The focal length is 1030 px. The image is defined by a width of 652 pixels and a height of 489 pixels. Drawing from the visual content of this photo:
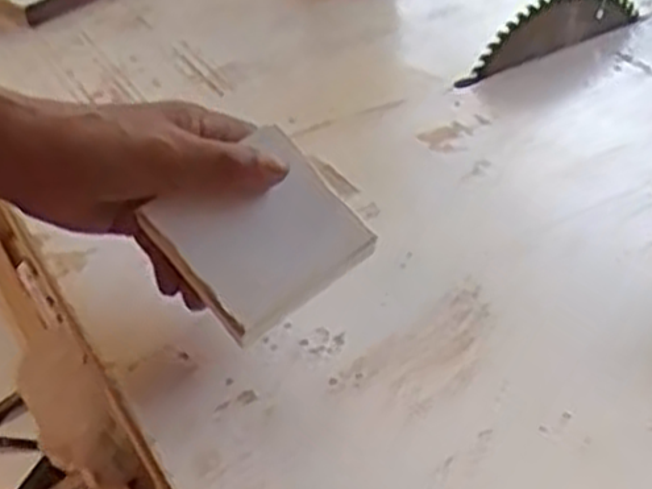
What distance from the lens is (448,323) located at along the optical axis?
1.620 feet

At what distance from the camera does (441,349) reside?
48.0 cm

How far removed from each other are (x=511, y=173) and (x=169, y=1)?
0.36 m

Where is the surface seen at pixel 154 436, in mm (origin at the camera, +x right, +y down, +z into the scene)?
(-75, 84, 455)

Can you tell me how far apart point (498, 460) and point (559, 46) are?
0.38 m

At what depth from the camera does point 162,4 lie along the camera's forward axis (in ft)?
2.70

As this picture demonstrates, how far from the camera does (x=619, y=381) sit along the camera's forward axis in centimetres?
45.7

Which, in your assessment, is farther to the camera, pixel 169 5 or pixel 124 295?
pixel 169 5

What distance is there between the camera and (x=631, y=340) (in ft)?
1.60

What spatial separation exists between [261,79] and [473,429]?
356 millimetres

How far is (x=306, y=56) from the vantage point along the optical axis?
0.74m

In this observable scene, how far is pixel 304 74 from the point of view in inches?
28.21

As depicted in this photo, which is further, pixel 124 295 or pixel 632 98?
pixel 632 98

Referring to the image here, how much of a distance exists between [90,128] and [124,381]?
0.12m

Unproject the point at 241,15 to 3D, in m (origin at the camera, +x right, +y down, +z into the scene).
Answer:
(-0.064, -0.174, 0.787)

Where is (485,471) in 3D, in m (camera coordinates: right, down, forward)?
(0.066, 0.094, 0.424)

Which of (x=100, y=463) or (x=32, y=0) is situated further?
(x=32, y=0)

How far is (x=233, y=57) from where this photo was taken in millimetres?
745

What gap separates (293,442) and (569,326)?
0.476 feet

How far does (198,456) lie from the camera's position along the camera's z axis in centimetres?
44.5

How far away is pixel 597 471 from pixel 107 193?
0.24 metres

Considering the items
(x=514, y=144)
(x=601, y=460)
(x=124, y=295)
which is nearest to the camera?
(x=601, y=460)

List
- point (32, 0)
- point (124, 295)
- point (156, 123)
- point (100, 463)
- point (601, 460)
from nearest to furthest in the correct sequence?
1. point (601, 460)
2. point (156, 123)
3. point (124, 295)
4. point (100, 463)
5. point (32, 0)
